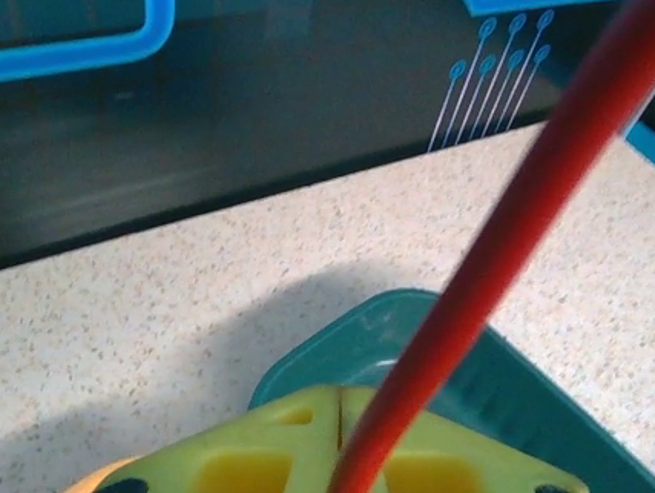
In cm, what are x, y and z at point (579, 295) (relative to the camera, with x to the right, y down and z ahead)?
(20.3, 3.9, 48.4)

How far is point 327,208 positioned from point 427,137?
13.8 cm

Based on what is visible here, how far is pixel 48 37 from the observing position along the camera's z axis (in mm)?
312

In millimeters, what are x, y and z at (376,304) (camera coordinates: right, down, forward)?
(29, 34, 358)

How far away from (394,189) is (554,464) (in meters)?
0.256

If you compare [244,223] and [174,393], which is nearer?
[174,393]

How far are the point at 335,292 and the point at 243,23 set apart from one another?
0.198m

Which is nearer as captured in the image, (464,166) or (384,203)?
(384,203)

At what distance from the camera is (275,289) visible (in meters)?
0.433

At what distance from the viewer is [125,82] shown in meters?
0.356

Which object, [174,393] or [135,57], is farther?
[174,393]

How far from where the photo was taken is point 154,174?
0.420 meters

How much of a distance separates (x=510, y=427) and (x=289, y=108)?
26.6 centimetres

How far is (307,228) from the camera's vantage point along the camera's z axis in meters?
0.478

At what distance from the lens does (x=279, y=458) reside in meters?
0.072

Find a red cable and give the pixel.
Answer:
[539,172]

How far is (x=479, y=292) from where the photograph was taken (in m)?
0.040

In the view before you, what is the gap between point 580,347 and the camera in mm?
449
